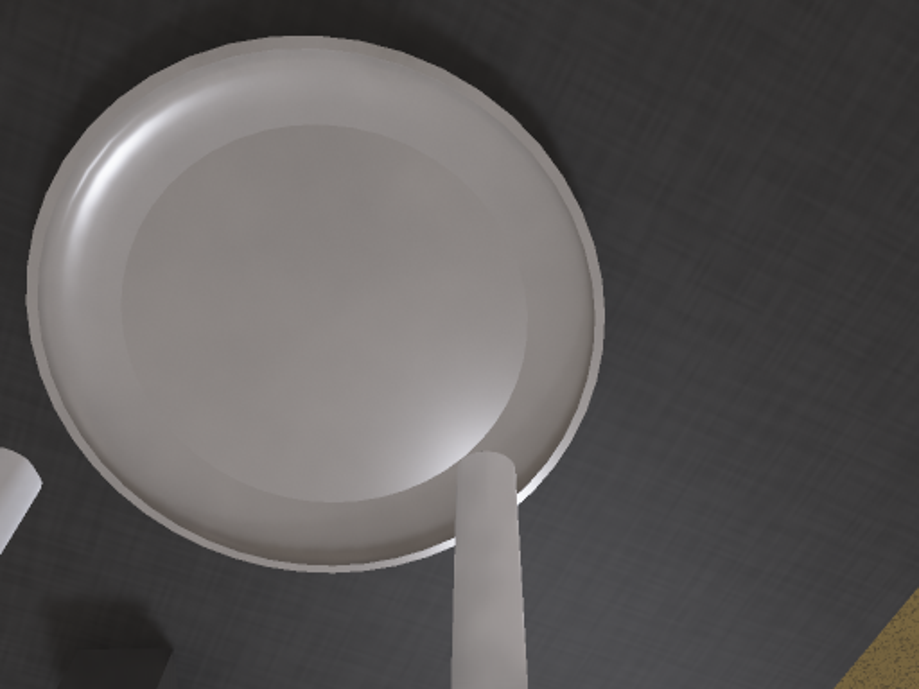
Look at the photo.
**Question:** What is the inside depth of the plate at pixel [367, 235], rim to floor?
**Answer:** 1.0 cm

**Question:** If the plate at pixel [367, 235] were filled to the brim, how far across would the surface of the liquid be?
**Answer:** 16.6 cm

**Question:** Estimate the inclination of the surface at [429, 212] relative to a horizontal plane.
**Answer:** 0°

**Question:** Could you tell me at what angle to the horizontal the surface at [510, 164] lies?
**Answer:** 23°

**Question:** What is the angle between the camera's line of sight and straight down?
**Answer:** 22°

